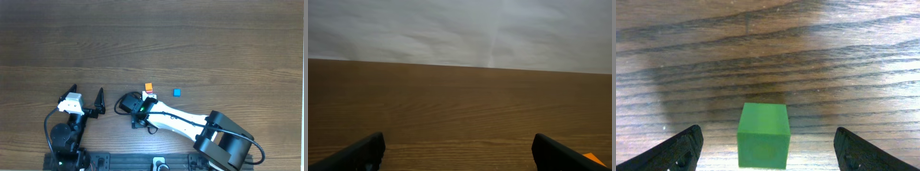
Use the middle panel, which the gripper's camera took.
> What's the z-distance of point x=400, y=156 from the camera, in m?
I'd estimate 0.269 m.
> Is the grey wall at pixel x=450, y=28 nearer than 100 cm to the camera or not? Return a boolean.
true
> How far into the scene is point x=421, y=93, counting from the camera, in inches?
It's roughly 17.4 in from the lens.
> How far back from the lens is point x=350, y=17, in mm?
Estimated at 503 mm.
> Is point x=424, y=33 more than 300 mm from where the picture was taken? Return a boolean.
true
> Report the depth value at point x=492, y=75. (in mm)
I'd estimate 609 mm.
